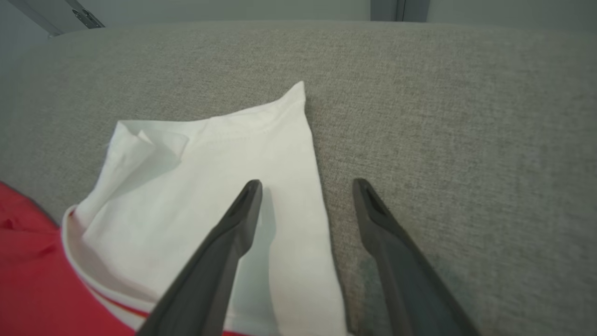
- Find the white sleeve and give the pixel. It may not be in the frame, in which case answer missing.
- x=209, y=186
